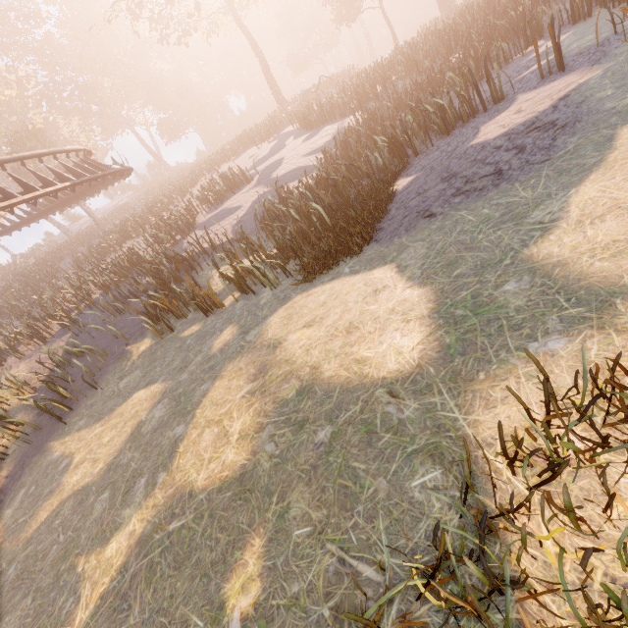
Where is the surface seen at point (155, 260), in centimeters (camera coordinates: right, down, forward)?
(-668, -225, 1323)

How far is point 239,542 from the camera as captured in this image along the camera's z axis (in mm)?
2738

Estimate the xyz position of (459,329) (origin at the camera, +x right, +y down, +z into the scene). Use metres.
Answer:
(1.46, 0.15, 3.14)

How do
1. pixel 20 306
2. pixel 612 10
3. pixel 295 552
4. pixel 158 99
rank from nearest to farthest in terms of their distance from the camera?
1. pixel 295 552
2. pixel 612 10
3. pixel 20 306
4. pixel 158 99

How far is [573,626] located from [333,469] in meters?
1.67

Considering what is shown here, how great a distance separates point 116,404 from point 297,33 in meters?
64.2

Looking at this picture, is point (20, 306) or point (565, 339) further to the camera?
point (20, 306)

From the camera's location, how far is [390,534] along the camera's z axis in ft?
6.89

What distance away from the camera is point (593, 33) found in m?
8.45

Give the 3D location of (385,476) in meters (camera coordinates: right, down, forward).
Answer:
(0.55, 1.25, 2.43)

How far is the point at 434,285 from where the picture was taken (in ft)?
13.0

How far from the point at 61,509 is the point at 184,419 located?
2632 millimetres

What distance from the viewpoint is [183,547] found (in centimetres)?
307

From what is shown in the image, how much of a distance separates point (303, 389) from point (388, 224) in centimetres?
421

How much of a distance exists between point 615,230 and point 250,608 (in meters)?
4.45

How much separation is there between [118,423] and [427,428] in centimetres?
693

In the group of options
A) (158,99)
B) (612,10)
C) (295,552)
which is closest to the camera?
(295,552)

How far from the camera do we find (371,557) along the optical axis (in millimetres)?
1926

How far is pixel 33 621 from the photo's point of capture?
352 centimetres

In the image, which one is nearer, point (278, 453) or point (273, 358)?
point (278, 453)

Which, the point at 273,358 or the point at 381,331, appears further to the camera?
the point at 273,358

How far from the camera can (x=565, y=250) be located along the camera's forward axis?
3117mm

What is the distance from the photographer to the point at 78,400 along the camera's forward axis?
9.20m
